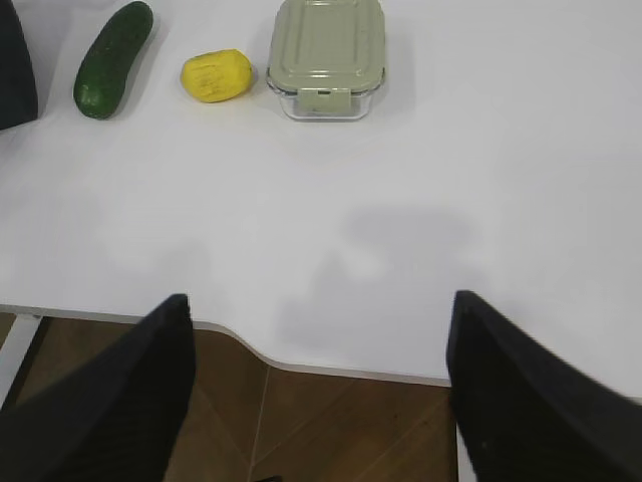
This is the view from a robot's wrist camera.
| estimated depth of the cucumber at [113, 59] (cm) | 49.2 |
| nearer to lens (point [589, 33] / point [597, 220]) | point [597, 220] |
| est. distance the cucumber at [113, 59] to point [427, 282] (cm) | 37.3 |
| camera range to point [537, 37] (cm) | 53.2 |
